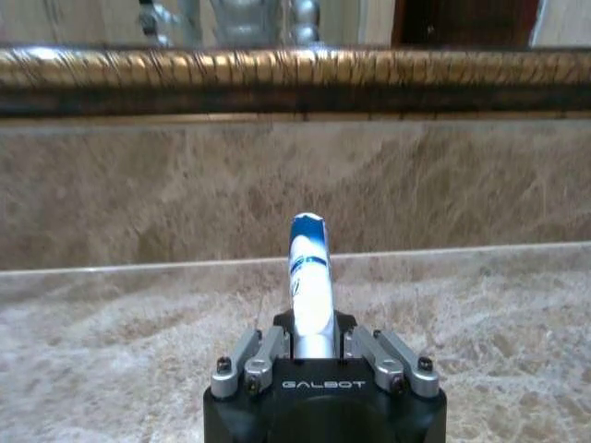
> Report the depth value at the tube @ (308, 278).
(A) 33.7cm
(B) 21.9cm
B
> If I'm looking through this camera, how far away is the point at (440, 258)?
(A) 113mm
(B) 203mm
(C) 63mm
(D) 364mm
D
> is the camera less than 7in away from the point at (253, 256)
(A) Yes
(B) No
B
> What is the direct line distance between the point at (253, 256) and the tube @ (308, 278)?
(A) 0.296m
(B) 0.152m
B
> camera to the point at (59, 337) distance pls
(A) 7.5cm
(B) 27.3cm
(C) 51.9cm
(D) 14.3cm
B
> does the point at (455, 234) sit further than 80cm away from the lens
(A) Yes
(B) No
B
